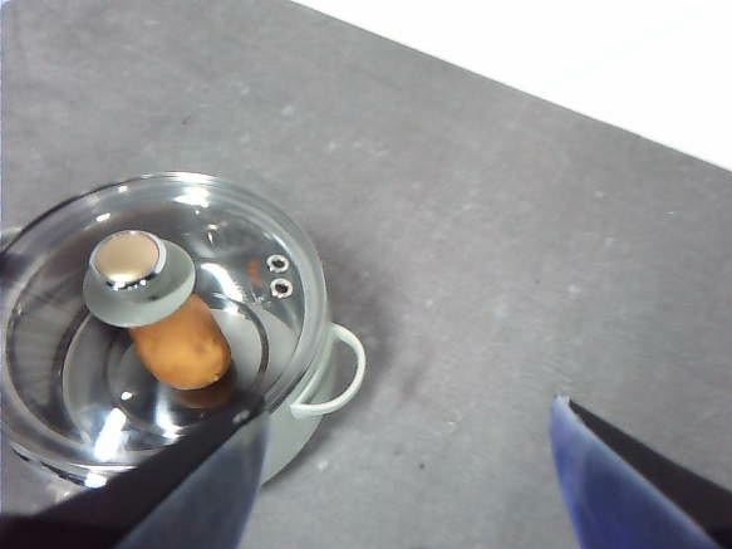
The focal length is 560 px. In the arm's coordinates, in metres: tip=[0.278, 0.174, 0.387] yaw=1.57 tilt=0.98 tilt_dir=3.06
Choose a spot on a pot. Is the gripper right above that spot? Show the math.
Pot: pixel (308, 377)
Spot straight below the gripper: below the image
Gap right in the image ≈ -0.041 m
Gap up in the image ≈ 0.124 m
Image right, in the arm's axes = (cos(yaw), sin(yaw)) = (cos(1.57), sin(1.57)) = (0.001, 1.000)
Image up, in the arm's axes = (-sin(yaw), cos(yaw)) = (-1.000, 0.001)
Move = gap right × image right + gap up × image up = -0.041 × (0.001, 1.000) + 0.124 × (-1.000, 0.001) = (-0.124, -0.041) m
Goal = tip + move = (0.278, 0.174) + (-0.124, -0.041) = (0.154, 0.133) m
Length of the move = √((-0.124)² + (-0.041)²) = 0.131 m
Lined up (within 0.02 m)? 0.131 ≥ 0.02, so no
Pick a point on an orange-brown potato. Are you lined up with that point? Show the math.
Orange-brown potato: pixel (185, 342)
Spot straight below the gripper: below the image
Gap right in the image ≈ -0.135 m
Gap up in the image ≈ 0.158 m
Image right, in the arm's axes = (cos(yaw), sin(yaw)) = (cos(1.57), sin(1.57)) = (0.001, 1.000)
Image up, in the arm's axes = (-sin(yaw), cos(yaw)) = (-1.000, 0.001)
Move = gap right × image right + gap up × image up = -0.135 × (0.001, 1.000) + 0.158 × (-1.000, 0.001) = (-0.158, -0.135) m
Goal = tip + move = (0.278, 0.174) + (-0.158, -0.135) = (0.120, 0.039) m
Length of the move = √((-0.158)² + (-0.135)²) = 0.208 m
Lined up (within 0.02 m)? 0.208 ≥ 0.02, so no
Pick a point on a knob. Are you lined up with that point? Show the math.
Knob: pixel (139, 278)
Spot straight below the gripper: below the image
Gap right in the image ≈ -0.145 m
Gap up in the image ≈ 0.153 m
Image right, in the arm's axes = (cos(yaw), sin(yaw)) = (cos(1.57), sin(1.57)) = (0.001, 1.000)
Image up, in the arm's axes = (-sin(yaw), cos(yaw)) = (-1.000, 0.001)
Move = gap right × image right + gap up × image up = -0.145 × (0.001, 1.000) + 0.153 × (-1.000, 0.001) = (-0.153, -0.145) m
Goal = tip + move = (0.278, 0.174) + (-0.153, -0.145) = (0.125, 0.029) m
Length of the move = √((-0.153)² + (-0.145)²) = 0.211 m
Lined up (within 0.02 m)? 0.211 ≥ 0.02, so no
